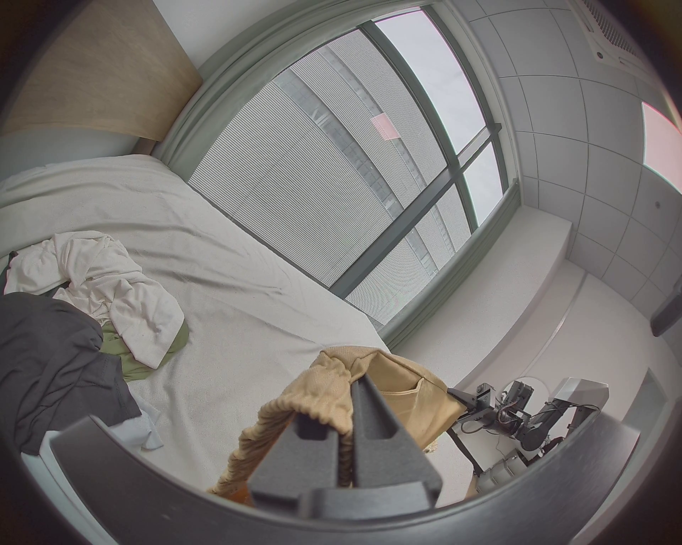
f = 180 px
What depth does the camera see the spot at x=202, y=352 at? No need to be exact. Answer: 0.29 m
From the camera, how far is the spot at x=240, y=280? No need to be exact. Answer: 0.58 m
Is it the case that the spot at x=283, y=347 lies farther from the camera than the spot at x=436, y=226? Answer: No
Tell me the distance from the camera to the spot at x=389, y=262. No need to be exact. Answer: 1.56 m
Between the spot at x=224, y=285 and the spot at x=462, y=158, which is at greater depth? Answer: The spot at x=462, y=158
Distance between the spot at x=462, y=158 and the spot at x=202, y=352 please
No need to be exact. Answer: 2.20 m
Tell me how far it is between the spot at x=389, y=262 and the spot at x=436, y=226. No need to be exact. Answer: 0.59 m
